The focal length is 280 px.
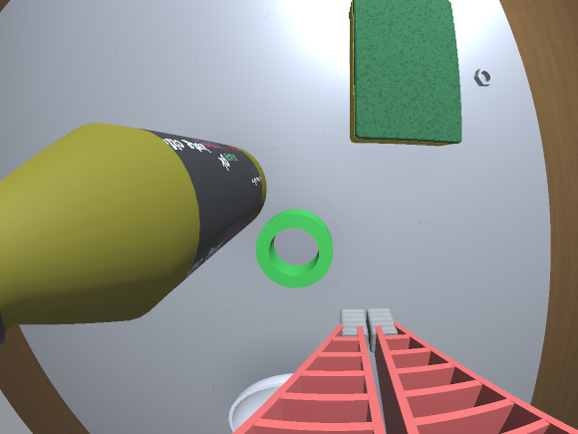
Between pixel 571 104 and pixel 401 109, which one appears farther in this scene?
pixel 571 104

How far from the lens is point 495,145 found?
16.5 cm

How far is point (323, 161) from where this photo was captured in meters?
0.183

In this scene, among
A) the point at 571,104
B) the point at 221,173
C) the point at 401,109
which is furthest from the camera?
the point at 571,104

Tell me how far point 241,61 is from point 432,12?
0.133 m

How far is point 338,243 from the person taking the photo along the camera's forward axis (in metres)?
0.192

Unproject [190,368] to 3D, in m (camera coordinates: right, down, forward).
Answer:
(-0.099, 0.142, 0.231)

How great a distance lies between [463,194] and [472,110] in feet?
0.211

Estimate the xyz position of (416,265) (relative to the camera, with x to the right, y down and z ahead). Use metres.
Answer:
(0.093, 0.037, 0.189)

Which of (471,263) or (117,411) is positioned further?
(117,411)

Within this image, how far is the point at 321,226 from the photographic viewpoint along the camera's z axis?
172mm

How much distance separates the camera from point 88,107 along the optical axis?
198 mm

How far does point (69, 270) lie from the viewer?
0.145ft

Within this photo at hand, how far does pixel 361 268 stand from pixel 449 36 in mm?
171

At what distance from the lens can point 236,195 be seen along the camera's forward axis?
0.123m

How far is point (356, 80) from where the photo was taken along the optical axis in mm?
142

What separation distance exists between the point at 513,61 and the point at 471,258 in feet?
0.560
